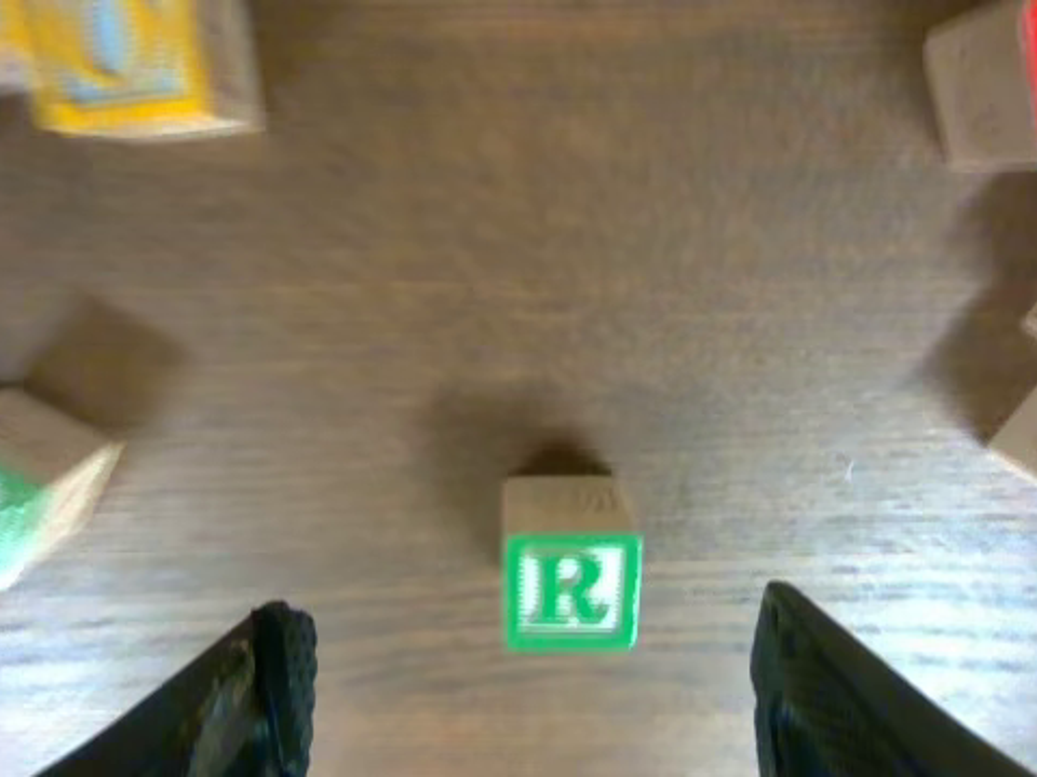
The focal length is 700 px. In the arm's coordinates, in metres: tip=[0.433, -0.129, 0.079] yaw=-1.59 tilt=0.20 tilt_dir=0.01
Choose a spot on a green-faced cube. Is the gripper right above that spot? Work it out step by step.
Green-faced cube: pixel (573, 542)
Spot straight below the gripper: (507, 434)
Error right in the image ≈ 0.015 m
Error up in the image ≈ -0.015 m
Image right, in the arm's axes = (cos(yaw), sin(yaw)) = (cos(-1.59), sin(-1.59)) = (-0.019, -1.000)
Image up, in the arm's axes = (-sin(yaw), cos(yaw)) = (1.000, -0.019)
Move = error right × image right + error up × image up = 0.015 × (-0.019, -1.000) + (-0.015) × (1.000, -0.019) = (-0.015, -0.015) m
New position = tip + move = (0.433, -0.129) + (-0.015, -0.015) = (0.418, -0.144) m
Distance to move = √((-0.015)² + (-0.015)²) = 0.021 m
Lined up (within 0.02 m)? 0.021 ≥ 0.02, so no
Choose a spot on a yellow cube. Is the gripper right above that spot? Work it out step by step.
Yellow cube: pixel (145, 61)
Spot straight below the gripper: (507, 434)
Error right in the image ≈ -0.066 m
Error up in the image ≈ 0.082 m
Image right, in the arm's axes = (cos(yaw), sin(yaw)) = (cos(-1.59), sin(-1.59)) = (-0.019, -1.000)
Image up, in the arm's axes = (-sin(yaw), cos(yaw)) = (1.000, -0.019)
Move = error right × image right + error up × image up = -0.066 × (-0.019, -1.000) + 0.082 × (1.000, -0.019) = (0.083, 0.064) m
New position = tip + move = (0.433, -0.129) + (0.083, 0.064) = (0.516, -0.065) m
Distance to move = √(0.083² + 0.064²) = 0.105 m
Lined up (within 0.02 m)? 0.105 ≥ 0.02, so no
